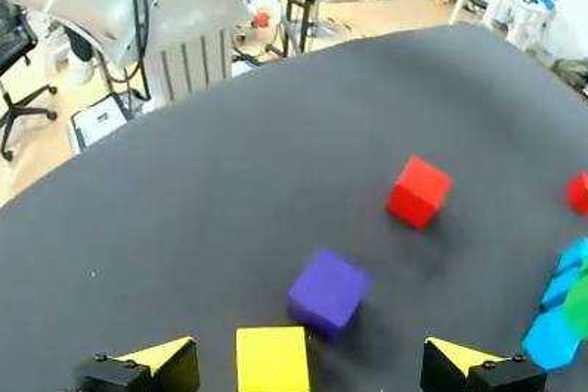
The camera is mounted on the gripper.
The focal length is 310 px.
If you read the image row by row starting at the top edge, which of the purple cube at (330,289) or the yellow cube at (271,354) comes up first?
the purple cube
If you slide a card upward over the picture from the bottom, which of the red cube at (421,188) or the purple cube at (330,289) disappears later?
the red cube
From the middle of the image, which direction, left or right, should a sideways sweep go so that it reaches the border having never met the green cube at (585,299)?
left
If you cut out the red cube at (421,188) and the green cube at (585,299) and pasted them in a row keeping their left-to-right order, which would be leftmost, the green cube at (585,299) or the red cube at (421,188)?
the red cube
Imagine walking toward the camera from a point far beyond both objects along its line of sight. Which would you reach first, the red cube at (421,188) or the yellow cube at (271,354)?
the red cube
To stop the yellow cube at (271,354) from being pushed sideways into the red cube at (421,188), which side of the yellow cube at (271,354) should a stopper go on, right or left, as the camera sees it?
right
